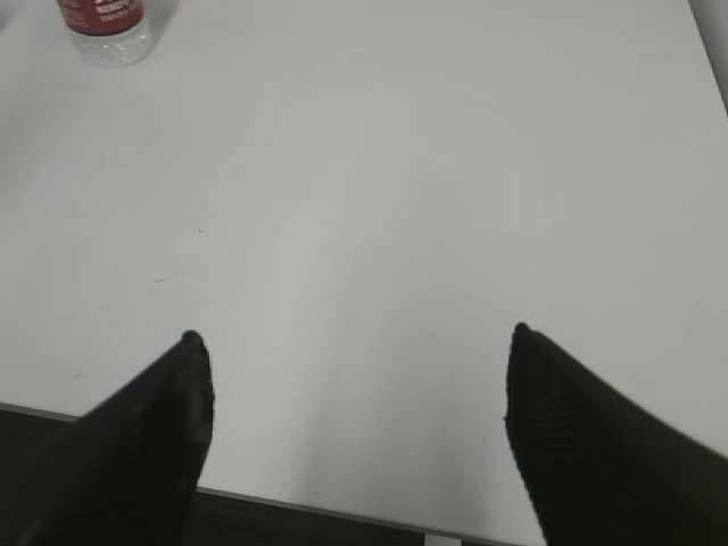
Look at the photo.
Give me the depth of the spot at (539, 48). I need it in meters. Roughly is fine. 0.53 m.
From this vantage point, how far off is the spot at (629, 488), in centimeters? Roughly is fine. 7 cm.
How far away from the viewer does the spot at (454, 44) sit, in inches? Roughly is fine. 21 in.
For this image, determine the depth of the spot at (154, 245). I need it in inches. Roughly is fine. 15 in.
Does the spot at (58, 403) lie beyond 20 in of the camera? No.
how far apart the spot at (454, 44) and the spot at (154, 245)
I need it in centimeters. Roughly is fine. 33 cm.
